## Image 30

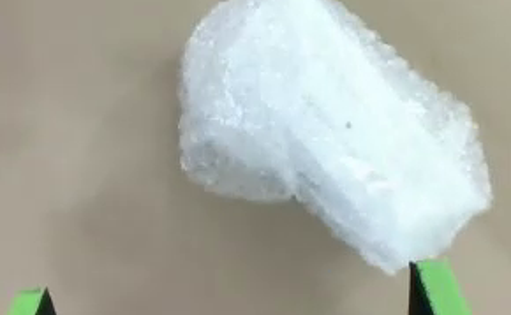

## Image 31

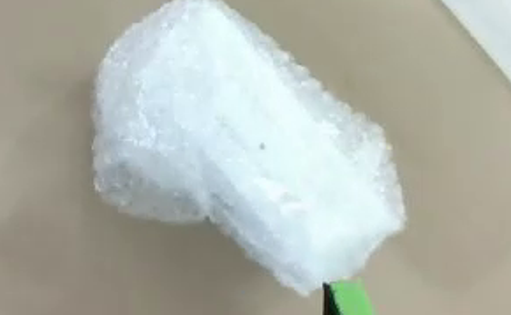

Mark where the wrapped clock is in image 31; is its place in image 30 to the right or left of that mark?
right

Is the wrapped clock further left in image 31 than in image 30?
yes

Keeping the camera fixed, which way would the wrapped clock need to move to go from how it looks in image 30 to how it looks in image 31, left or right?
left

